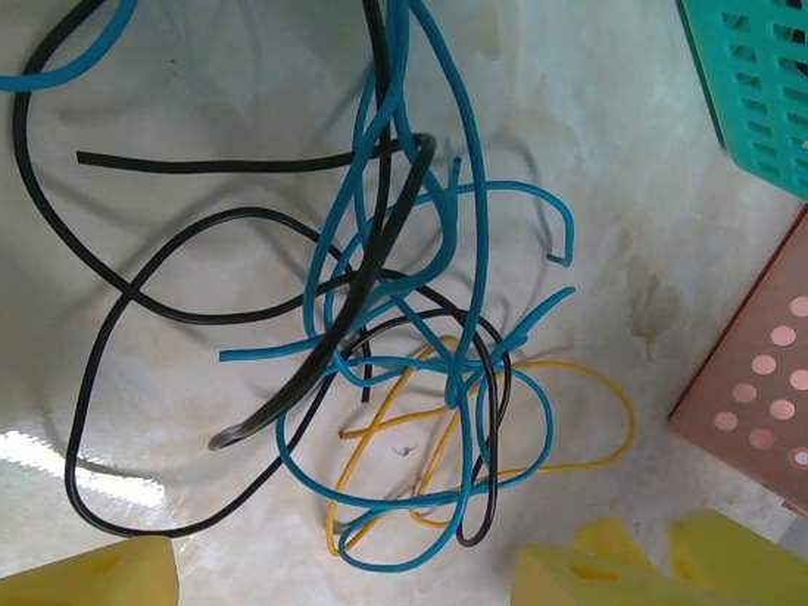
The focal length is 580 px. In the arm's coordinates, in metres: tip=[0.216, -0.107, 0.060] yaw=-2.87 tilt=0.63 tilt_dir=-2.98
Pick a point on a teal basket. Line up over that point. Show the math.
Teal basket: at (754, 47)
Spot straight below the gripper: (215, 422)
Gap right in the image ~ 0.140 m
Gap up in the image ~ 0.073 m
Image right, in the arm's axes = (cos(yaw), sin(yaw)) = (cos(-2.87), sin(-2.87)) = (-0.963, -0.268)
Image up, in the arm's axes = (-sin(yaw), cos(yaw)) = (0.268, -0.963)
Move = gap right * image right + gap up * image up = 0.140 * (-0.963, -0.268) + 0.073 * (0.268, -0.963) = (-0.115, -0.108) m
New position = tip + move = (0.216, -0.107) + (-0.115, -0.108) = (0.101, -0.215) m
Length of the move = sqrt((-0.115)**2 + (-0.108)**2) = 0.158 m
Lined up to begin with (within 0.02 m)? 0.158 >= 0.02, so no
